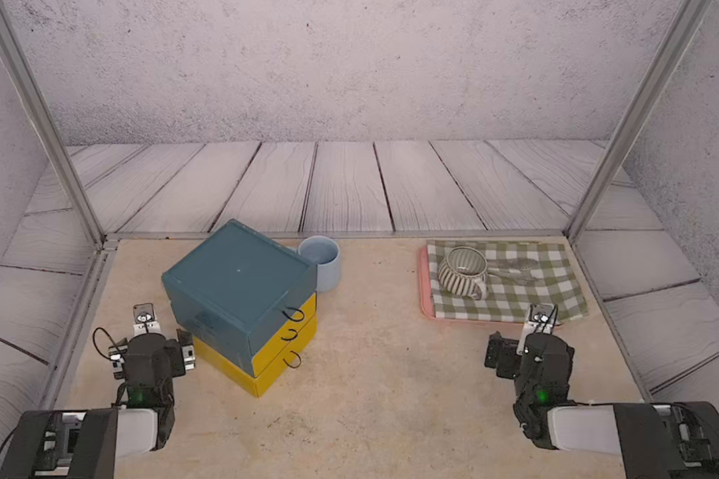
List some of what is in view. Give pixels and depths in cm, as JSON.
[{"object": "metal spoon", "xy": [524, 271], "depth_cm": 115.3}, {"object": "striped ceramic cup", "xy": [463, 270], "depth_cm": 114.2}]
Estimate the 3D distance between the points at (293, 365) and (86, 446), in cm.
51.9
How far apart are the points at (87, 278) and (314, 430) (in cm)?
68.0
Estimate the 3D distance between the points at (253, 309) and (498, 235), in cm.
73.4
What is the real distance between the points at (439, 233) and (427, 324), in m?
0.298
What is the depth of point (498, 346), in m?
0.889
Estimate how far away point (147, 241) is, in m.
1.247
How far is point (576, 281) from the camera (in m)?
1.094
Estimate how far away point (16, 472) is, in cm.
46.6
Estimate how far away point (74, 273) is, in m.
1.188
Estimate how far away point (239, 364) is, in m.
0.888
